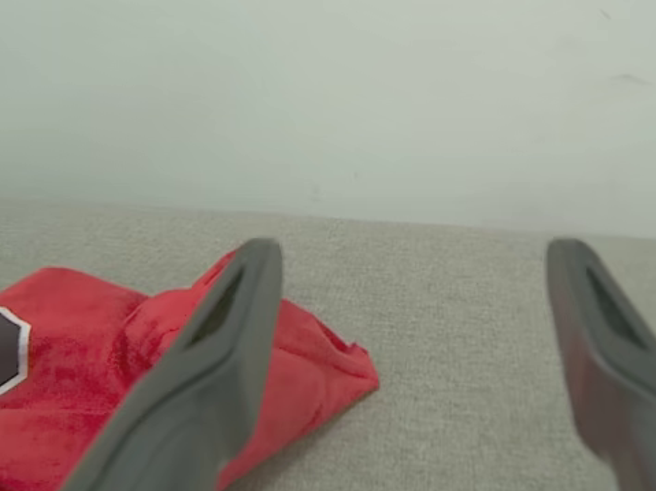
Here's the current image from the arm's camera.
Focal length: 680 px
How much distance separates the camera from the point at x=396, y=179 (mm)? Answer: Approx. 624 mm.
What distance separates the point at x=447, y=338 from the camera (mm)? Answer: Approx. 332 mm.
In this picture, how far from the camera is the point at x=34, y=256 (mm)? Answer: Approx. 423 mm.
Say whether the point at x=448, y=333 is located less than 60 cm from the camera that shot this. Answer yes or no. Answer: Yes.
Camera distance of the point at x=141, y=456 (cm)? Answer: Approx. 7 cm.
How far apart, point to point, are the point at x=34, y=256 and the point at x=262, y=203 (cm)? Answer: Approx. 27 cm.
